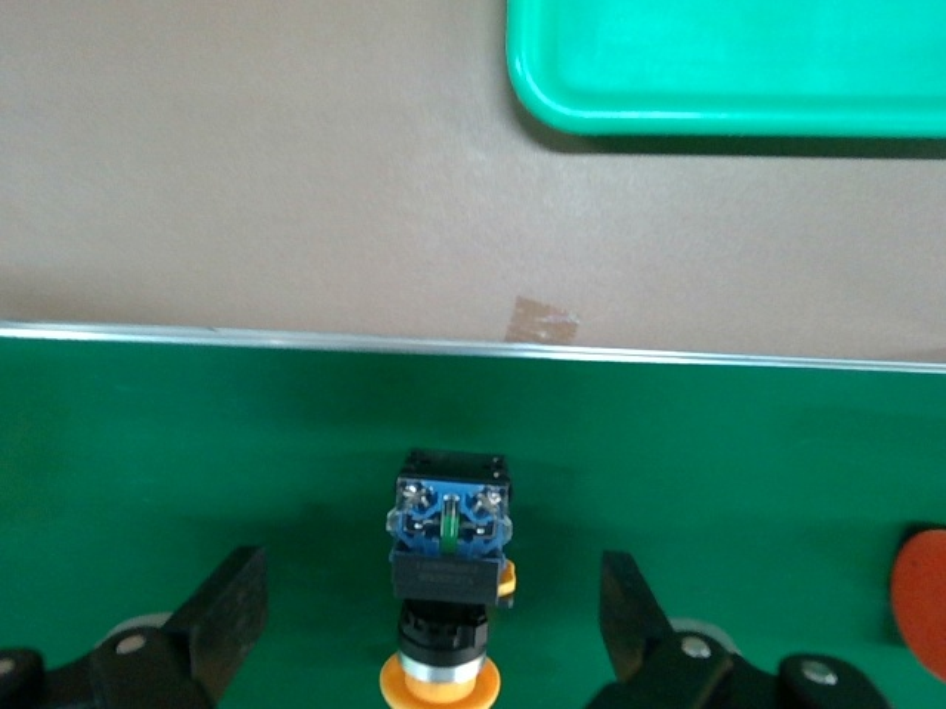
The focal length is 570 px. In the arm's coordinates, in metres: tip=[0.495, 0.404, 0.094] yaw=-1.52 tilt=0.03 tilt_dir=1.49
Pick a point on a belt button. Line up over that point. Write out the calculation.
Belt button: at (448, 539)
Spot straight below the gripper: (439, 565)
Offset right in the picture ≈ 0.004 m
Offset up in the picture ≈ 0.014 m
Picture right, in the arm's axes = (cos(yaw), sin(yaw)) = (cos(-1.52), sin(-1.52)) = (0.051, -0.999)
Picture up, in the arm's axes = (-sin(yaw), cos(yaw)) = (0.999, 0.051)
Move = offset right × picture right + offset up × picture up = 0.004 × (0.051, -0.999) + 0.014 × (0.999, 0.051) = (0.014, -0.003) m
New position = tip + move = (0.495, 0.404) + (0.014, -0.003) = (0.509, 0.401) m
Distance to move = √(0.014² + (-0.003)²) = 0.014 m
Lined up already (within 0.02 m)? 0.014 < 0.02, so yes
